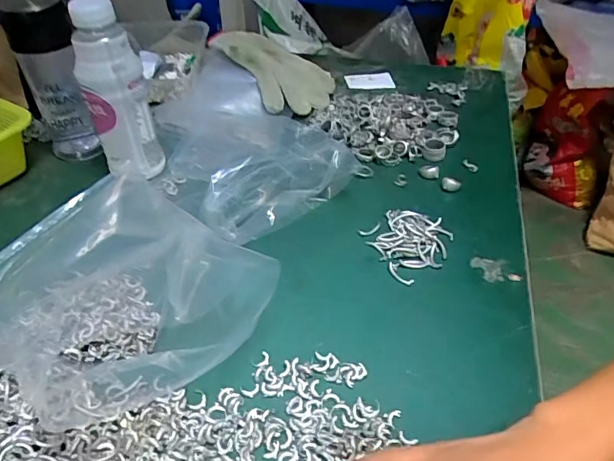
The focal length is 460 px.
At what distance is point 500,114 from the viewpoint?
2.213 feet

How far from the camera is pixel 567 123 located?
1.550 m

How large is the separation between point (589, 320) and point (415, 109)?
1043 millimetres

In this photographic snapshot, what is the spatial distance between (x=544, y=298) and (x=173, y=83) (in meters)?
1.237

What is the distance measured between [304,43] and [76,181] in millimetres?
1284

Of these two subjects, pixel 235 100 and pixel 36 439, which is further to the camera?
pixel 235 100

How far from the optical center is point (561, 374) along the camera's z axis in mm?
1214

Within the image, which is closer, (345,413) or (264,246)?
(345,413)

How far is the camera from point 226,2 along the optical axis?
0.716m

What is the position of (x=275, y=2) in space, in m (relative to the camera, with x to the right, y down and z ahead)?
(-0.117, -0.838, 1.704)

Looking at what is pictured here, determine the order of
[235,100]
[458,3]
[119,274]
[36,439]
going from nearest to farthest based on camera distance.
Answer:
[36,439] → [119,274] → [235,100] → [458,3]

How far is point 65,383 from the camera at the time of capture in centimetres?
35.0

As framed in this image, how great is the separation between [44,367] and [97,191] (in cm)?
19.1

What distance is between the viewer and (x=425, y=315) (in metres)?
0.412

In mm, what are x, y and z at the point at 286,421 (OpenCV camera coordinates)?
(-15, 139, 336)

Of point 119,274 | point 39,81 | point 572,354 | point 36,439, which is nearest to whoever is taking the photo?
point 36,439

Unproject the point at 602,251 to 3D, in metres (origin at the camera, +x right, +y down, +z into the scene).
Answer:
(0.985, 0.071, 1.546)

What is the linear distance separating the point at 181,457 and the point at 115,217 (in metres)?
0.253

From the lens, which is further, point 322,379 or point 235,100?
point 235,100

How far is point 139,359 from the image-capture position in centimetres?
37.0

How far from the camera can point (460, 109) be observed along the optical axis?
0.669 m

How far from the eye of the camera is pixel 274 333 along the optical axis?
1.280 ft

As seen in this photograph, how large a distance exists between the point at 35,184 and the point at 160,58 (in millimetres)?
295
